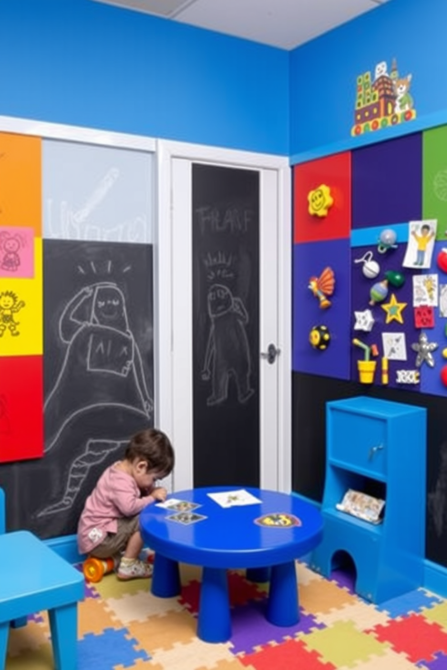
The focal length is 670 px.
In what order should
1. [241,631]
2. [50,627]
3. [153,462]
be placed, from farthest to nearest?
[153,462], [241,631], [50,627]

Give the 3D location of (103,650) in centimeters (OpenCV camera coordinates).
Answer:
(-42, 111, 235)

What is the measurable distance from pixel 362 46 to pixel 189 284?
1418 millimetres

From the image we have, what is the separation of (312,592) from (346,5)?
2.64m

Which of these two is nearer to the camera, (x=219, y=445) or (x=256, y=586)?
(x=256, y=586)

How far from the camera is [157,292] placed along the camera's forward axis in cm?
329

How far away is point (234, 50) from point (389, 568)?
2.63 m

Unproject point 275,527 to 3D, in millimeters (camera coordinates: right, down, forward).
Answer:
(196, 719, 2498)

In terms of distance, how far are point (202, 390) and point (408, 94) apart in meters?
1.71

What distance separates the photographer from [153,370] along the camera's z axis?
3320mm

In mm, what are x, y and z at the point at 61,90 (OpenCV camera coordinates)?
(-731, -1102, 3014)

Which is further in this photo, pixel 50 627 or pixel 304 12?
pixel 304 12

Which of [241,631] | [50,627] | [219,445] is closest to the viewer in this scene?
[50,627]

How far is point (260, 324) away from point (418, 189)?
1120 millimetres

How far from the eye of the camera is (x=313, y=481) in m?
3.59

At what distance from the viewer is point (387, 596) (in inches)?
109

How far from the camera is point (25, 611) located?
193 cm

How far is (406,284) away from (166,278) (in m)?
1.14

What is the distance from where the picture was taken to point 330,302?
3.40 m

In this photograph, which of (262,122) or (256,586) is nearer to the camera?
(256,586)

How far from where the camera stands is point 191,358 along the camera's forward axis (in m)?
3.41

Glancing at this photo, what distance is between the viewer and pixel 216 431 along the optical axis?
11.5ft

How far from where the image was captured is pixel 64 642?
2.07m
